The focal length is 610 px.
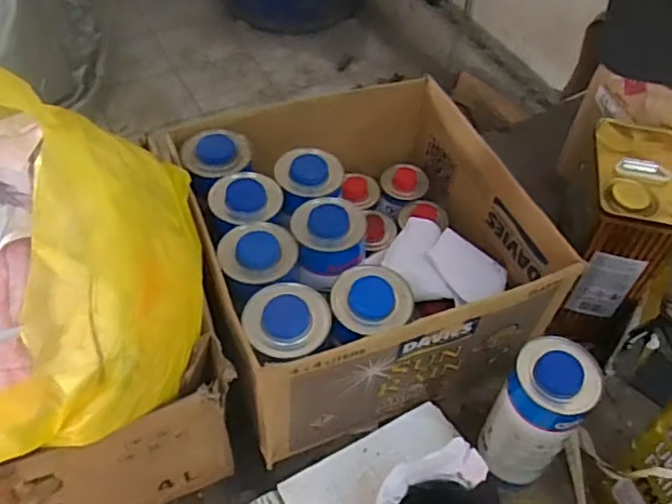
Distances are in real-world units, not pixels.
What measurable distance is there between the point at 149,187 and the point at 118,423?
0.721 ft

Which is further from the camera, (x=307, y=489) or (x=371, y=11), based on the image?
(x=371, y=11)

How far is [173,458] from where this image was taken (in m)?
0.60

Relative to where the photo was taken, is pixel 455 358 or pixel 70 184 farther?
pixel 455 358

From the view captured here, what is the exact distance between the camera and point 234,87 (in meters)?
2.25

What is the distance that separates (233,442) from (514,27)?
6.284 feet

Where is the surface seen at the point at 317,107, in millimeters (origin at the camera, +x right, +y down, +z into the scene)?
(-25, -199, 841)

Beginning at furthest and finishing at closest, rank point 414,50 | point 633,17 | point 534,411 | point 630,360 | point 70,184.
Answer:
point 414,50 → point 633,17 → point 630,360 → point 534,411 → point 70,184

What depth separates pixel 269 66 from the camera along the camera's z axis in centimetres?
241.2

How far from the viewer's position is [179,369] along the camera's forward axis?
530mm

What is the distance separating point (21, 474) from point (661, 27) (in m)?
0.96

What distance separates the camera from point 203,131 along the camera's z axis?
767 mm

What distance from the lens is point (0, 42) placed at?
1588 millimetres

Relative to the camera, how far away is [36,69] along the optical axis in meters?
1.72

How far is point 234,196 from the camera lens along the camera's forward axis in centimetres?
68.8

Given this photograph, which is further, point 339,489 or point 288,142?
point 288,142

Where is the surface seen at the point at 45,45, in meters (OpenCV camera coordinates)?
(-0.803, -0.572, 1.728)

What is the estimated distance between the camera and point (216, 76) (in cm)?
228.8

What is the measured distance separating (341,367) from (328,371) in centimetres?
1.3

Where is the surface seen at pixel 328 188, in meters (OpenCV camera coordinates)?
(-0.009, -0.076, 0.728)

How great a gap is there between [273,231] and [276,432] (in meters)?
0.21

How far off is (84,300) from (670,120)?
0.70 m

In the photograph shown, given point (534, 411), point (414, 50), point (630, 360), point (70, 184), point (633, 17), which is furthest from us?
point (414, 50)
